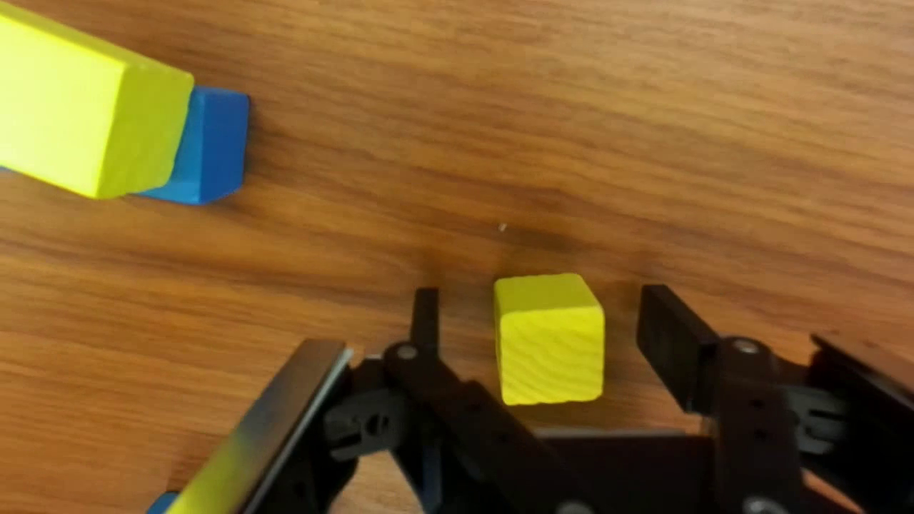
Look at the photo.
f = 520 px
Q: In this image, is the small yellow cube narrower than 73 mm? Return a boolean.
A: True
